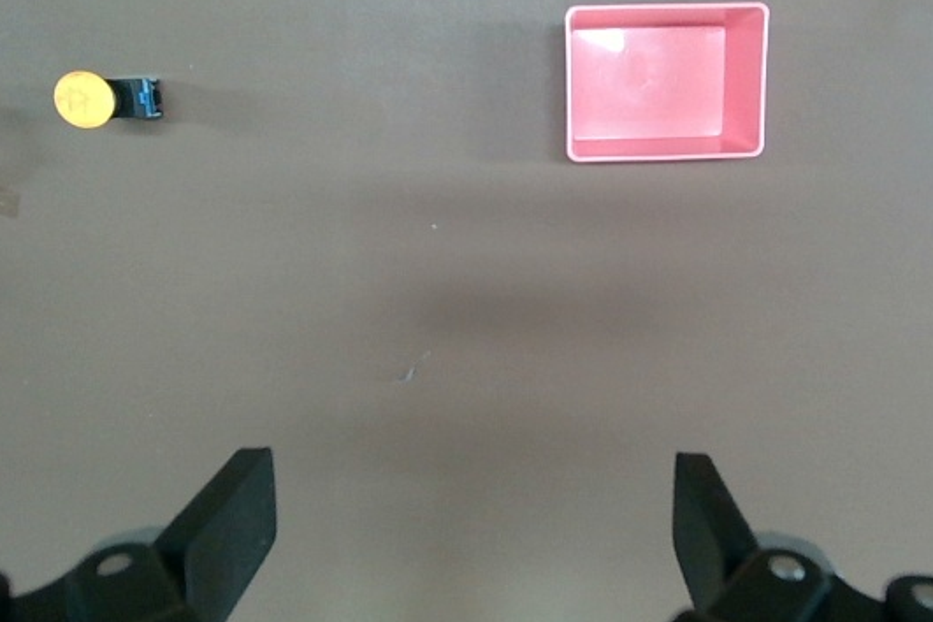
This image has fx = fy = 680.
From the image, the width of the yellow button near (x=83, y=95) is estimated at 40 millimetres.
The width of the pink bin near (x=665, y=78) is 150 millimetres.
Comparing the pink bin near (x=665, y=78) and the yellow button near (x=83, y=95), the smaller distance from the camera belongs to the yellow button.
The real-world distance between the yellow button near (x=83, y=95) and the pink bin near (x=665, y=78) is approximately 426 millimetres.
